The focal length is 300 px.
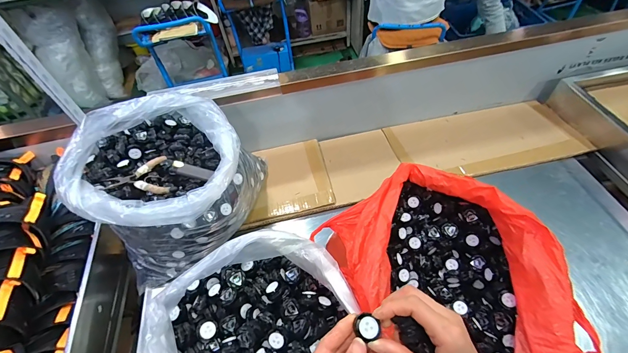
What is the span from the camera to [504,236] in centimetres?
47.3

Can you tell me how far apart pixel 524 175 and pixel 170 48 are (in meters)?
2.222

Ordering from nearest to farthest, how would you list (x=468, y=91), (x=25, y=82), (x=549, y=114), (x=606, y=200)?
(x=606, y=200), (x=549, y=114), (x=468, y=91), (x=25, y=82)

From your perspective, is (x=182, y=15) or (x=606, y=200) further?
(x=182, y=15)

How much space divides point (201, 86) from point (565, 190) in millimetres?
859

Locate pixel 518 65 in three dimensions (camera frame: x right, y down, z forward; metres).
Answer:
(0.572, -0.311, 0.830)

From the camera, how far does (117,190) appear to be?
498 millimetres

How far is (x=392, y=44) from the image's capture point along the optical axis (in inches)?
64.48

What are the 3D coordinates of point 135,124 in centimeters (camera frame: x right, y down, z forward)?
(-33.2, -9.7, 55.2)

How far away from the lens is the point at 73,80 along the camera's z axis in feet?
6.595

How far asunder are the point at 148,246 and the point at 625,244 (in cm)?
89.9

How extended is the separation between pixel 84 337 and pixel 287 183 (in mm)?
456

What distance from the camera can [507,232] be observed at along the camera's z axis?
466mm

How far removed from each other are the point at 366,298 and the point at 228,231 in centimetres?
27.7

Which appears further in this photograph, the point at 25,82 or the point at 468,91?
the point at 25,82

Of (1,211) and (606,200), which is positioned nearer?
(1,211)

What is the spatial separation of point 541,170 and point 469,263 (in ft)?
1.189

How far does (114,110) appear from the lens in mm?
510

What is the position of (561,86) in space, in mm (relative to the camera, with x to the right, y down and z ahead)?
(634, -231, 761)

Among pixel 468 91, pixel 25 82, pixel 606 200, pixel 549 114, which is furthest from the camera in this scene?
pixel 25 82

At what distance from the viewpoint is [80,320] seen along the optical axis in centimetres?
47.4

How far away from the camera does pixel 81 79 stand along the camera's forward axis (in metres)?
2.050

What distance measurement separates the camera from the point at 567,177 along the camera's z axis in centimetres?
69.1
